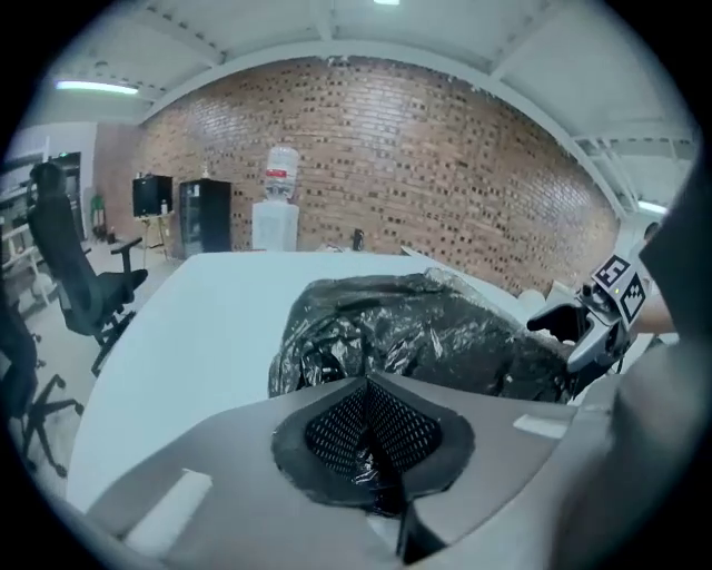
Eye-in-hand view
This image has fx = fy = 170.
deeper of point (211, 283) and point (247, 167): point (247, 167)
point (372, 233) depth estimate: 1.48 metres
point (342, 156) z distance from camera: 1.21 metres
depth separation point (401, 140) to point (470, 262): 0.38 metres
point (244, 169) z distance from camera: 1.26 metres
